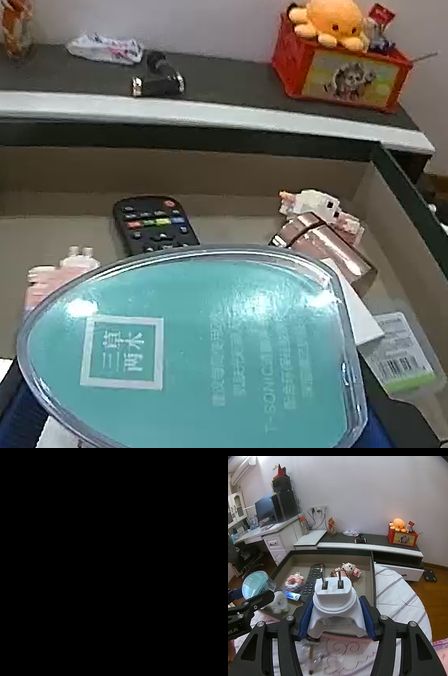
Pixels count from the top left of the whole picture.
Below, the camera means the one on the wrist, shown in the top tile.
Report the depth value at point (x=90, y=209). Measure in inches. 12.2 in
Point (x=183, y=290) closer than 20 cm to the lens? yes
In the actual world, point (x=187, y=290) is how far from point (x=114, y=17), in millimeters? 1274 mm
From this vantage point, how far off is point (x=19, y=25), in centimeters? 106.7 cm
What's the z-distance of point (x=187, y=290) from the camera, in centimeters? 10.5 cm
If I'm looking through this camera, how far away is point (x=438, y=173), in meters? 1.809 m
